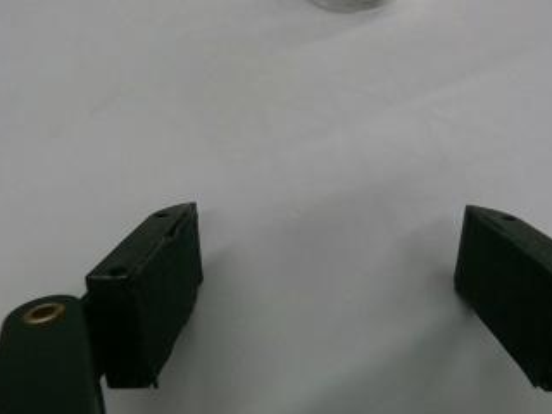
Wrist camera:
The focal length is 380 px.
Between the surface at [59, 45] and the surface at [504, 25], what's the distance, in centimetres? No need to be exact. -> 19 cm.
Distance between the surface at [330, 294] and the surface at [456, 106] please
Answer in centimetres. No need to be exact. -> 9 cm.
Compare the surface at [542, 133] with the surface at [33, 380]: which one is closer to the camera? -> The surface at [33, 380].
How far away from the viewer does the surface at [504, 25] sit, in centimetres? No need to be exact. -> 16 cm.
Say the depth of the surface at [456, 106]. Answer in centimetres. No need to be exact. -> 14 cm.
Give me the range from the camera to the surface at [59, 45]. Answer in centimetres. No need to be exact. -> 16 cm.
